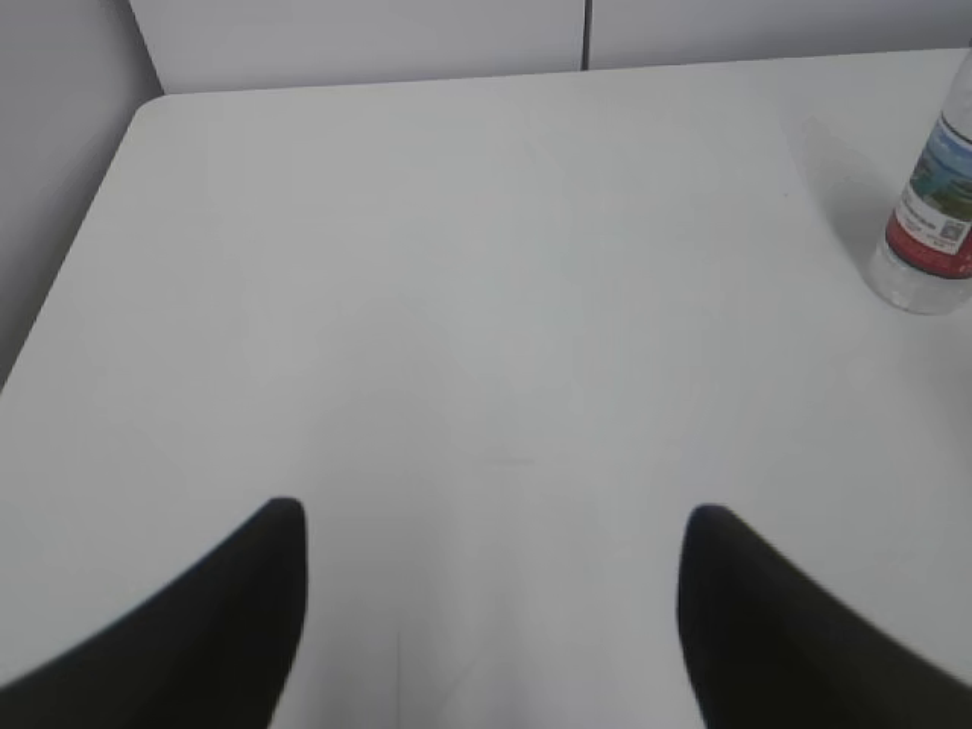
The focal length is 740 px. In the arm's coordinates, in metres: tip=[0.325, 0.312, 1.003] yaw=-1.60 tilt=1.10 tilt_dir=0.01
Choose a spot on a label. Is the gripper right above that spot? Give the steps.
Label: at (930, 228)
Where the gripper would land: below the image
Offset right in the image ≈ 0.224 m
Offset up in the image ≈ 0.270 m
Image right, in the arm's axes = (cos(yaw), sin(yaw)) = (cos(-1.60), sin(-1.60)) = (-0.029, -1.000)
Image up, in the arm's axes = (-sin(yaw), cos(yaw)) = (1.000, -0.029)
Move = offset right × image right + offset up × image up = 0.224 × (-0.029, -1.000) + 0.270 × (1.000, -0.029) = (0.264, -0.232) m
Target = tip + move = (0.325, 0.312) + (0.264, -0.232) = (0.589, 0.080) m
Length of the move = √(0.264² + (-0.232)²) = 0.351 m
Lined up (within 0.02 m)? 0.351 ≥ 0.02, so no
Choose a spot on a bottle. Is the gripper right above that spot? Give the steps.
Bottle: at (919, 269)
Where the gripper would land: below the image
Offset right in the image ≈ 0.227 m
Offset up in the image ≈ 0.267 m
Image right, in the arm's axes = (cos(yaw), sin(yaw)) = (cos(-1.60), sin(-1.60)) = (-0.029, -1.000)
Image up, in the arm's axes = (-sin(yaw), cos(yaw)) = (1.000, -0.029)
Move = offset right × image right + offset up × image up = 0.227 × (-0.029, -1.000) + 0.267 × (1.000, -0.029) = (0.260, -0.235) m
Target = tip + move = (0.325, 0.312) + (0.260, -0.235) = (0.585, 0.077) m
Length of the move = √(0.260² + (-0.235)²) = 0.350 m
Lined up (within 0.02 m)? 0.350 ≥ 0.02, so no
